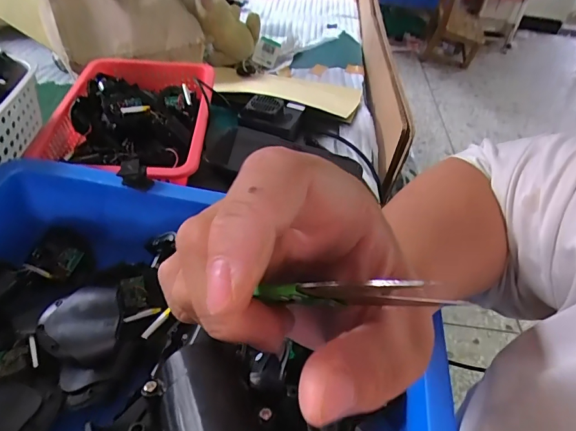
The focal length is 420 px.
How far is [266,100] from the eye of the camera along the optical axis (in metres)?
0.563

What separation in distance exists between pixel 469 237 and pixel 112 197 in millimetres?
290

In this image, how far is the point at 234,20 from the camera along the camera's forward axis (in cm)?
69.2

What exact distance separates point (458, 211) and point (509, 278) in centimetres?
7.0

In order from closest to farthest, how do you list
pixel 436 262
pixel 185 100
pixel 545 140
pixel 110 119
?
pixel 436 262 < pixel 545 140 < pixel 110 119 < pixel 185 100

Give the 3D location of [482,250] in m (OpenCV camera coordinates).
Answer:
(0.122, 0.022, 0.262)

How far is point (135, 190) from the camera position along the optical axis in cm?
35.8

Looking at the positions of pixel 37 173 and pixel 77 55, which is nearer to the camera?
pixel 37 173

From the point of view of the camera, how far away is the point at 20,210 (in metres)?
0.363

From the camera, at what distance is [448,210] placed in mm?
275

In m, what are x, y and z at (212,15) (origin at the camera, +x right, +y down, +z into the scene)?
(-0.121, -0.320, 0.669)

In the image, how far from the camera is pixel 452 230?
265 mm

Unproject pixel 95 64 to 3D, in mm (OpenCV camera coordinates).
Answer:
(-260, -205, 564)

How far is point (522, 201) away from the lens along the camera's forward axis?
272 millimetres

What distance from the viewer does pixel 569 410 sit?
0.644 feet

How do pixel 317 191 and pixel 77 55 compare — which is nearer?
pixel 317 191

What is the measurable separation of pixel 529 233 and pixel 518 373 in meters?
0.087

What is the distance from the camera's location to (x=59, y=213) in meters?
0.383

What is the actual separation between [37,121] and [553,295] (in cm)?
48.8

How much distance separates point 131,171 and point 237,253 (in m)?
0.291

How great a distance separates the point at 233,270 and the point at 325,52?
0.771m

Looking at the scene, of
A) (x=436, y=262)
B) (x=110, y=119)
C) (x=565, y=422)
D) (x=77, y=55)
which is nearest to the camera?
(x=565, y=422)

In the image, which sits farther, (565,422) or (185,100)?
(185,100)
